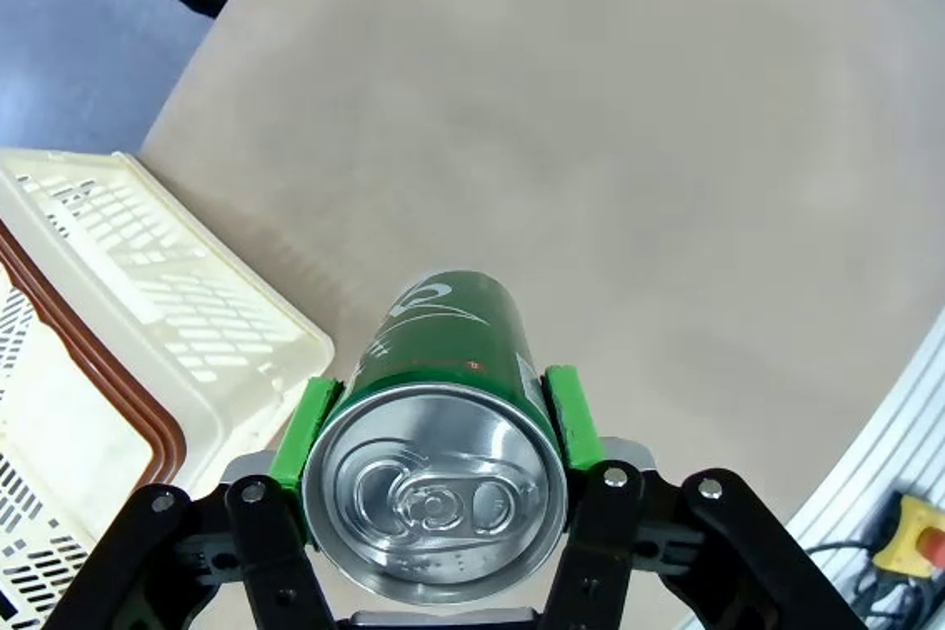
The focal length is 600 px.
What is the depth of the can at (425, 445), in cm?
11.6
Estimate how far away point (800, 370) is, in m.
0.377
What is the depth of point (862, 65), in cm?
35.4
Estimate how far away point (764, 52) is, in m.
0.368
